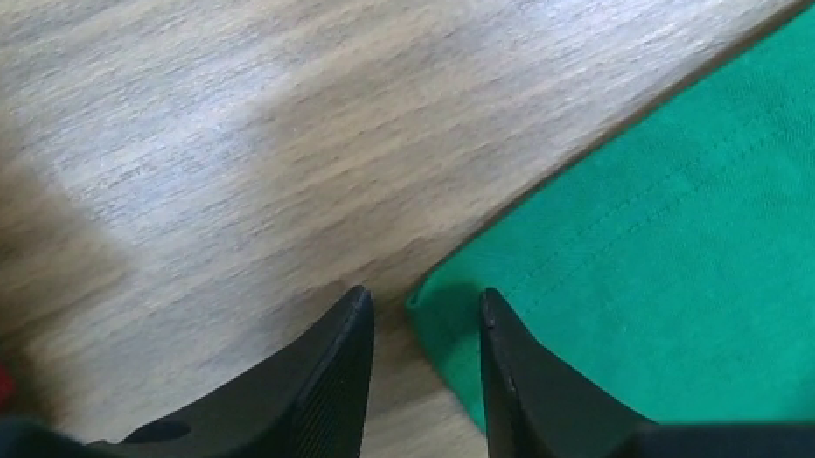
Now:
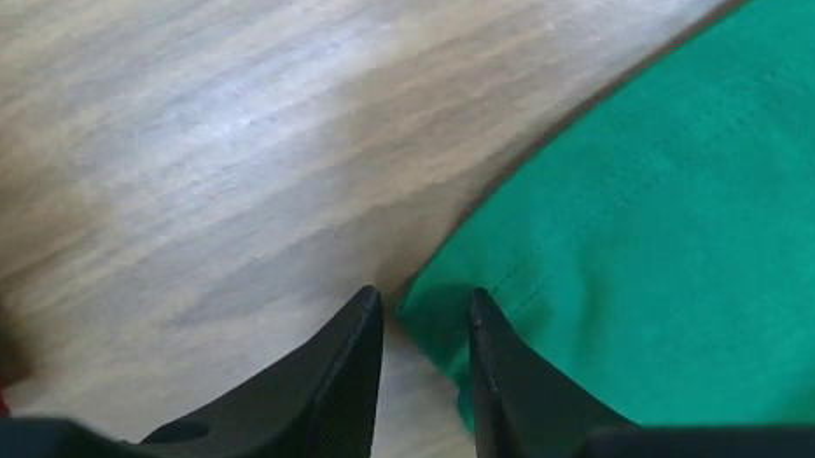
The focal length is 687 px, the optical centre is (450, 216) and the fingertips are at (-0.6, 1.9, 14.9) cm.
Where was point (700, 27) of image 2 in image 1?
[717, 63]
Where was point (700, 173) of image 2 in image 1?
[716, 195]
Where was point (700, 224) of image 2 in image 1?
[714, 242]
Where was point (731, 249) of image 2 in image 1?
[741, 264]
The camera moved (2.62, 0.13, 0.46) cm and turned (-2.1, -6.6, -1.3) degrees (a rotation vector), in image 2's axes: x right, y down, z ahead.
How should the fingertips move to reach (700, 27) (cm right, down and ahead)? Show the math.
Match in image 1: (717, 63)
Lens distortion: small
Corrected for the turn = (717, 63) rotated by (2.1, 6.6, 1.3) degrees = (820, 35)
Shift in x = 820 - 700 = 120 px
Pixels from centre = 820 - 450 = 370 px
Depth = (focal length · move right - pixels from centre · move ahead) / shift = (687 · 2.62 - 370 · 0.46) / 120 = (1799.94 - 170.2) / 120 = 1629.74 / 120 = 13.6 cm
Right of the camera = (x - centre x) · depth / focal length = (700 - 450) · 13.6 / 687 = 4.9 cm
Down from the camera = (y - centre y) · depth / focal length = (27 - 216) · 13.6 / 687 = -3.7 cm
From the fingertips = (right, down, depth) - fingertips = (4.9, -3.7, 13.6) - (-0.6, 1.9, 14.9) = (5.5, -5.6, -1.3) cm
Is that point where the fingertips would close? no
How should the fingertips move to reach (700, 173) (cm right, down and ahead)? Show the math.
Match in image 1: (716, 195)
Lens distortion: small
Corrected for the turn = (716, 195) rotated by (2.1, 6.6, 1.3) degrees = (813, 175)
Shift in x = 813 - 700 = 113 px
Pixels from centre = 813 - 450 = 363 px
Depth = (focal length · move right - pixels from centre · move ahead) / shift = (687 · 2.62 - 363 · 0.46) / 113 = (1799.94 - 166.98) / 113 = 1632.96 / 113 = 14.5 cm
Right of the camera = (x - centre x) · depth / focal length = (700 - 450) · 14.5 / 687 = 5.3 cm
Down from the camera = (y - centre y) · depth / focal length = (173 - 216) · 14.5 / 687 = -0.9 cm
From the fingertips = (right, down, depth) - fingertips = (5.3, -0.9, 14.5) - (-0.6, 1.9, 14.9) = (5.9, -2.8, -0.4) cm
Is that point where the fingertips would close? no
